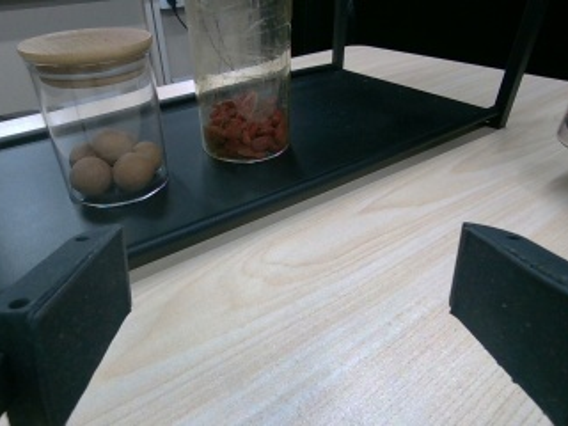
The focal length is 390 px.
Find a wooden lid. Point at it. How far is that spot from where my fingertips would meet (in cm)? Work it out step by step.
Where the fingertips would meet: at (291, 238), depth ~ 11.4 cm
Wooden lid: at (87, 47), depth ~ 19.0 cm
Forward = object depth - fingertip depth = 19.0 - 11.4 = 7.6 cm
Right of the fingertips ~ -9.5 cm
Down from the fingertips ~ -9.0 cm
Straight-line distance = sqrt(forward**2 + right**2 + down**2) = sqrt(7.6**2 + (-9.5)**2 + (-9.0)**2) = 15.1 cm
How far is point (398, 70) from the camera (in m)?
0.479
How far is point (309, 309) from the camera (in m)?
0.168
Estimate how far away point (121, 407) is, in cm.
13.5
